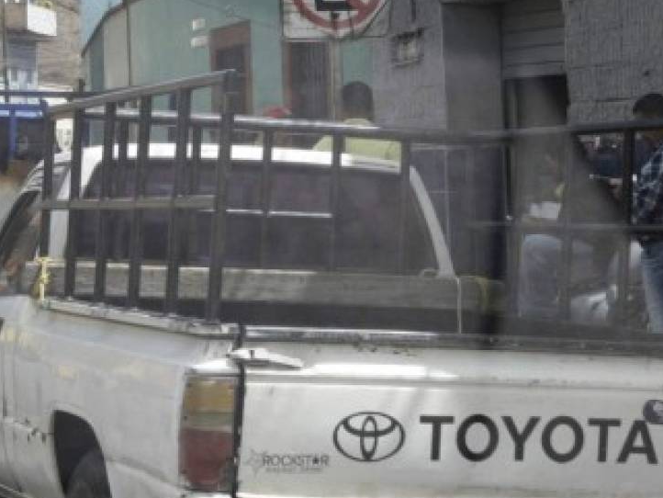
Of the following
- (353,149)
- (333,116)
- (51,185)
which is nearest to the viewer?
(51,185)

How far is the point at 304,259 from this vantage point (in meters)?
6.75

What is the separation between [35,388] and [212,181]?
4.90ft

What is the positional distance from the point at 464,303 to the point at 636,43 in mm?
4858

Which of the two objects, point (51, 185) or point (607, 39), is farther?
point (607, 39)

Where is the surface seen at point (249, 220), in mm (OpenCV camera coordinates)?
(-336, -118, 6687)

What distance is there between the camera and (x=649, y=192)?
7835 millimetres

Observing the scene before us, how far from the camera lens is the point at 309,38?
8654 millimetres

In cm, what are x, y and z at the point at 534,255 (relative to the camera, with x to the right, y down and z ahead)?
(82, 3, 657)

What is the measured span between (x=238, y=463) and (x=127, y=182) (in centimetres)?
183

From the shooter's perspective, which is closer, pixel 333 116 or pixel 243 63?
pixel 333 116

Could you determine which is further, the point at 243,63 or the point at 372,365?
the point at 243,63

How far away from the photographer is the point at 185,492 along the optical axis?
4451 mm

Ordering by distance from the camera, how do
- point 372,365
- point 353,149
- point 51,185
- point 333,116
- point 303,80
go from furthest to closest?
point 303,80 > point 333,116 > point 353,149 > point 51,185 > point 372,365

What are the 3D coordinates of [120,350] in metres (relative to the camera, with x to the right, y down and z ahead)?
(-0.64, 0.31, 4.98)

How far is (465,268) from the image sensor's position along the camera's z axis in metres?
6.92

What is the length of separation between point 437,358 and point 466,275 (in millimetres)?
2257

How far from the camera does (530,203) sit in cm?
657

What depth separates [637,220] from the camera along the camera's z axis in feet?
23.6

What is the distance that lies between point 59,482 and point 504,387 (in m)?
1.79

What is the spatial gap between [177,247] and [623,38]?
22.1 ft

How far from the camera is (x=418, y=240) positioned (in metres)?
6.89

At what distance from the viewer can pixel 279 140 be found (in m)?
7.00
